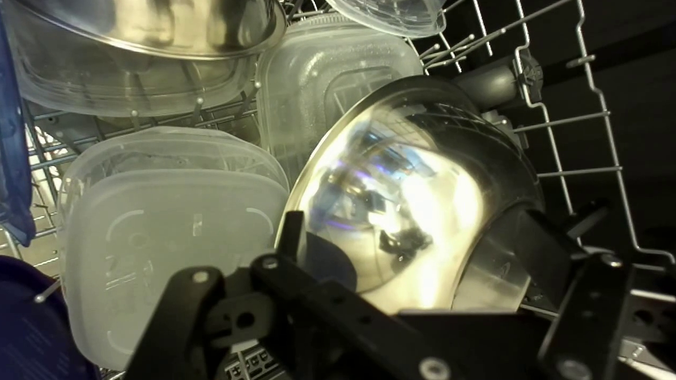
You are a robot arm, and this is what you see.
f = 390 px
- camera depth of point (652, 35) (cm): 32.9
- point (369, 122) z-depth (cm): 27.6
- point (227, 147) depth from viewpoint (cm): 29.9
